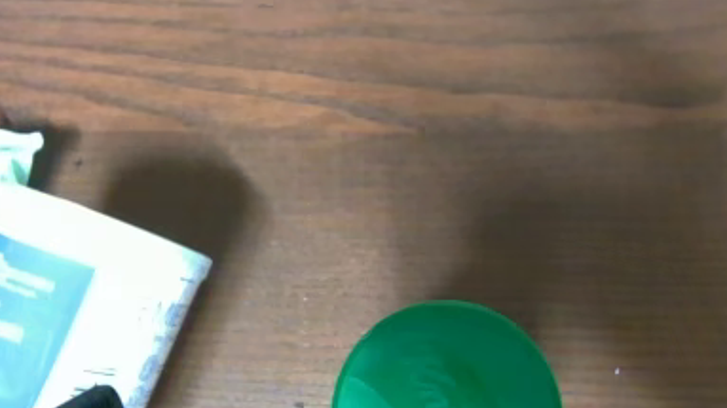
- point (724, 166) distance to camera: 26.0 cm
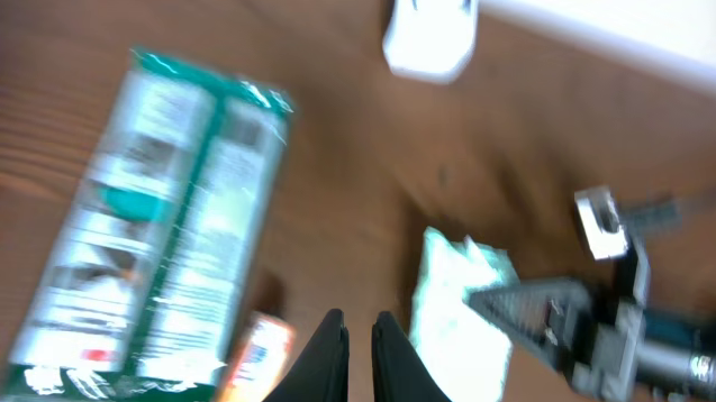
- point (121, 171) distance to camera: 29.3 cm
